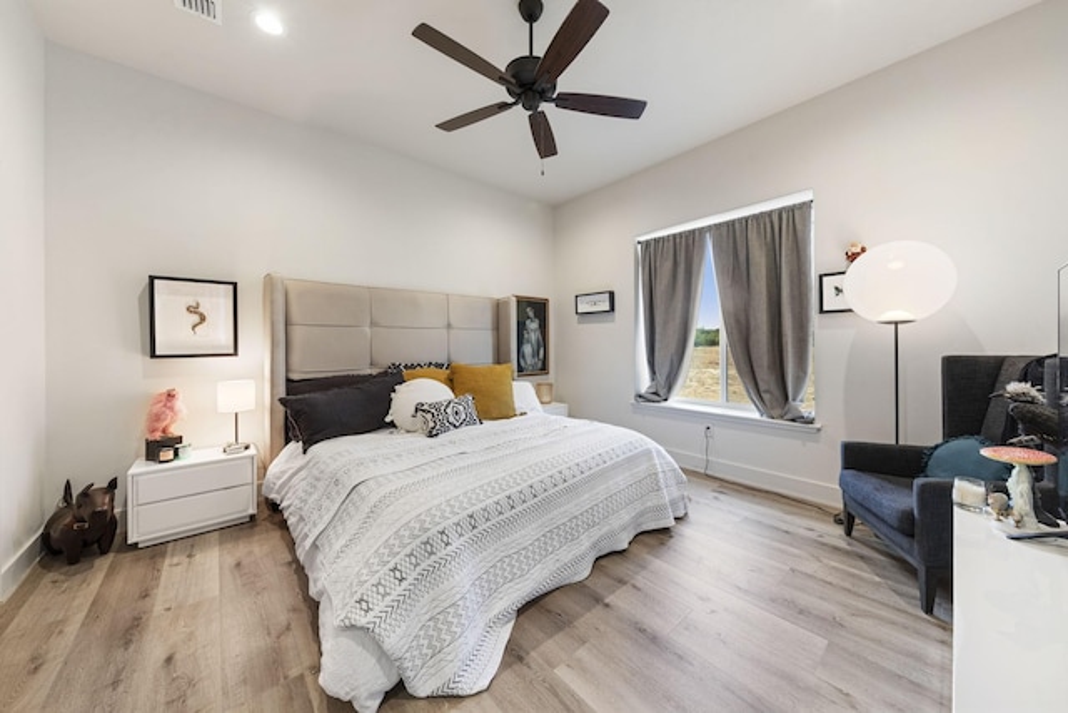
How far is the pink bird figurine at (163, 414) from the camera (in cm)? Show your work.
Edge pixels: (169, 388), (159, 439)
True size ≈ 33.1 cm
Apparent size = √((169 − 159)² + (439 − 388)²) = 52 px
Focal length ≈ 390 px
Distance = focal length × true size ÷ apparent size = 390 × 33.1 ÷ 52 = 248.2 cm
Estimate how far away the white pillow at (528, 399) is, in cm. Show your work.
Edge pixels: (523, 380), (523, 414)
True size ≈ 31.2 cm
Apparent size = 414 − 380 = 34 px
Distance = focal length × true size ÷ apparent size = 390 × 31.2 ÷ 34 = 357.9 cm
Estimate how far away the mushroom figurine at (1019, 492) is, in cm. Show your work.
Edge pixels: (1019, 446), (1019, 528)
True size ≈ 24.2 cm
Apparent size = 528 − 446 = 82 px
Distance = focal length × true size ÷ apparent size = 390 × 24.2 ÷ 82 = 115.1 cm
